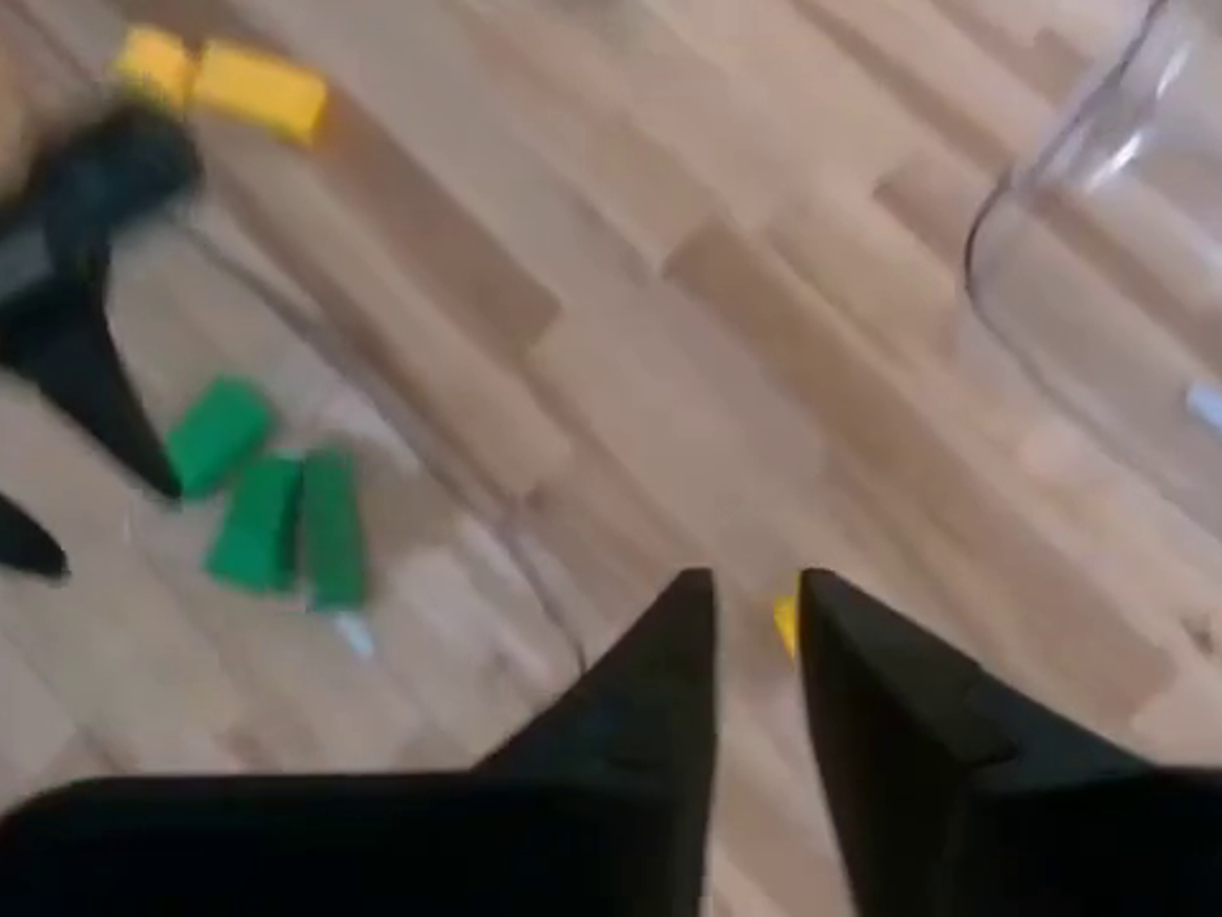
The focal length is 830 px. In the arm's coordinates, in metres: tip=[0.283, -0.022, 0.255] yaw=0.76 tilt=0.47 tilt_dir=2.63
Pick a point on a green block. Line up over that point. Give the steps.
Green block: at (222, 431)
Spot straight below the gripper: (802, 553)
Offset right in the picture ≈ -0.272 m
Offset up in the picture ≈ 0.055 m
Picture right, in the arm's axes = (cos(yaw), sin(yaw)) = (cos(0.76), sin(0.76)) = (0.725, 0.689)
Picture up, in the arm's axes = (-sin(yaw), cos(yaw)) = (-0.689, 0.725)
Move = offset right × picture right + offset up × picture up = -0.272 × (0.725, 0.689) + 0.055 × (-0.689, 0.725) = (-0.235, -0.148) m
Goal = tip + move = (0.283, -0.022) + (-0.235, -0.148) = (0.048, -0.170) m
Length of the move = √((-0.235)² + (-0.148)²) = 0.278 m
Lined up before the move (within 0.02 m)? 0.278 ≥ 0.02, so no
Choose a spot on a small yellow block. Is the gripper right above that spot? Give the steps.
Small yellow block: at (255, 87)
Spot straight below the gripper: (802, 553)
Offset right in the picture ≈ -0.265 m
Offset up in the picture ≈ 0.227 m
Picture right, in the arm's axes = (cos(yaw), sin(yaw)) = (cos(0.76), sin(0.76)) = (0.725, 0.689)
Picture up, in the arm's axes = (-sin(yaw), cos(yaw)) = (-0.689, 0.725)
Move = offset right × picture right + offset up × picture up = -0.265 × (0.725, 0.689) + 0.227 × (-0.689, 0.725) = (-0.349, -0.018) m
Goal = tip + move = (0.283, -0.022) + (-0.349, -0.018) = (-0.066, -0.040) m
Length of the move = √((-0.349)² + (-0.018)²) = 0.349 m
Lined up (within 0.02 m)? 0.349 ≥ 0.02, so no
